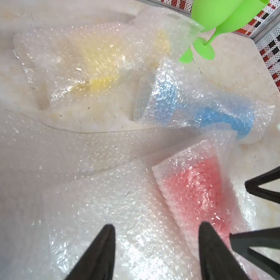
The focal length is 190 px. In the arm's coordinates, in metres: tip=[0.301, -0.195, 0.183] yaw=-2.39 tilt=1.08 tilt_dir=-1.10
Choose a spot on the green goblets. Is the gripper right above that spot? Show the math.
Green goblets: at (219, 2)
Going straight down, the gripper lands at: (90, 240)
Error right in the picture ≈ 0.138 m
Error up in the picture ≈ 0.347 m
Picture right, in the arm's axes = (cos(yaw), sin(yaw)) = (cos(-2.39), sin(-2.39)) = (-0.731, -0.683)
Picture up, in the arm's axes = (-sin(yaw), cos(yaw)) = (0.683, -0.731)
Move = error right × picture right + error up × picture up = 0.138 × (-0.731, -0.683) + 0.347 × (0.683, -0.731) = (0.136, -0.348) m
Goal = tip + move = (0.301, -0.195) + (0.136, -0.348) = (0.437, -0.543) m
Length of the move = √(0.136² + (-0.348)²) = 0.374 m
Lined up (within 0.02 m)? 0.374 ≥ 0.02, so no
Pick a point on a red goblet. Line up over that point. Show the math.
Red goblet: at (195, 184)
Going straight down, the gripper lands at: (90, 240)
Error right in the picture ≈ 0.122 m
Error up in the picture ≈ 0.065 m
Picture right, in the arm's axes = (cos(yaw), sin(yaw)) = (cos(-2.39), sin(-2.39)) = (-0.731, -0.683)
Picture up, in the arm's axes = (-sin(yaw), cos(yaw)) = (0.683, -0.731)
Move = error right × picture right + error up × picture up = 0.122 × (-0.731, -0.683) + 0.065 × (0.683, -0.731) = (-0.045, -0.131) m
Goal = tip + move = (0.301, -0.195) + (-0.045, -0.131) = (0.256, -0.326) m
Length of the move = √((-0.045)² + (-0.131)²) = 0.139 m
Lined up before moving (within 0.02 m)? 0.139 ≥ 0.02, so no
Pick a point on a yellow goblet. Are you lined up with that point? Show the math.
Yellow goblet: at (98, 70)
Going straight down, the gripper lands at: (90, 240)
Error right in the picture ≈ -0.035 m (as if seen from straight overhead; perspective puts the point's pixel right of the landing spot)
Error up in the picture ≈ 0.171 m
Picture right, in the arm's axes = (cos(yaw), sin(yaw)) = (cos(-2.39), sin(-2.39)) = (-0.731, -0.683)
Picture up, in the arm's axes = (-sin(yaw), cos(yaw)) = (0.683, -0.731)
Move = error right × picture right + error up × picture up = -0.035 × (-0.731, -0.683) + 0.171 × (0.683, -0.731) = (0.142, -0.101) m
Goal = tip + move = (0.301, -0.195) + (0.142, -0.101) = (0.443, -0.296) m
Length of the move = √(0.142² + (-0.101)²) = 0.174 m
Lined up (within 0.02 m)? 0.174 ≥ 0.02, so no
